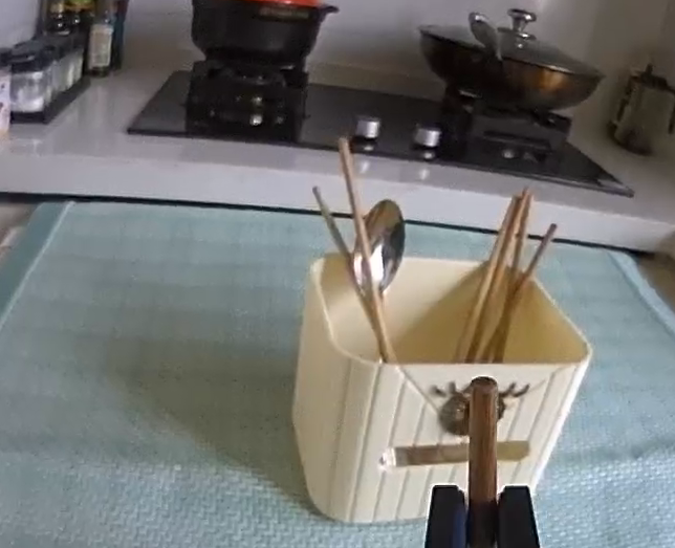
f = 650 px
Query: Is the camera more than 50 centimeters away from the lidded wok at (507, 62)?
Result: yes
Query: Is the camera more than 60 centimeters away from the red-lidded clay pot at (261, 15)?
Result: yes
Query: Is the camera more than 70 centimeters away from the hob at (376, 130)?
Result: yes
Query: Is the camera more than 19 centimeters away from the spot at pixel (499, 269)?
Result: yes
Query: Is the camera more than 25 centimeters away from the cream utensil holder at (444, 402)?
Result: yes
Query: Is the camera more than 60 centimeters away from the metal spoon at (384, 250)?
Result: no
